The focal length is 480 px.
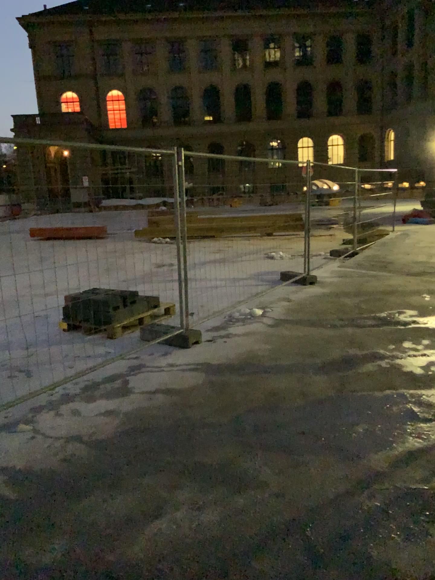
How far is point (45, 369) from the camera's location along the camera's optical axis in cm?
423

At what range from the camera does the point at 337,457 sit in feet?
9.20

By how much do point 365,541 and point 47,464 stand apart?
1.79m

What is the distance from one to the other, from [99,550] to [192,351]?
2607 millimetres

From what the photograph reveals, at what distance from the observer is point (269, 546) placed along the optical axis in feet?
7.01

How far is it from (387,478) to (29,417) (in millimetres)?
2393

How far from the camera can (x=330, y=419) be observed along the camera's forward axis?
327 cm

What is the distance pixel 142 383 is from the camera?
3980 mm

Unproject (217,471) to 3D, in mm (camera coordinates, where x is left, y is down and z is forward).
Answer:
(-6, 1060, 2709)

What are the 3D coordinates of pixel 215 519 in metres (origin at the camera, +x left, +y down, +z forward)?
(0.01, 1.14, 2.32)

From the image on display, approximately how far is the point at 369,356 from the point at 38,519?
3.13m

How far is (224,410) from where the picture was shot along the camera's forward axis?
137 inches

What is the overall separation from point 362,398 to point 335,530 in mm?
1472

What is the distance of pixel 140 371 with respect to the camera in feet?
13.8

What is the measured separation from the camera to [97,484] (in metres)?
2.61

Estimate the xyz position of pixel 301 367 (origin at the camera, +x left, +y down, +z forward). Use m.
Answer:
(-0.75, 0.73, 4.22)

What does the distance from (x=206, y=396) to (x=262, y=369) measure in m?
0.71

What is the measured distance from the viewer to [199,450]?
2.93 meters
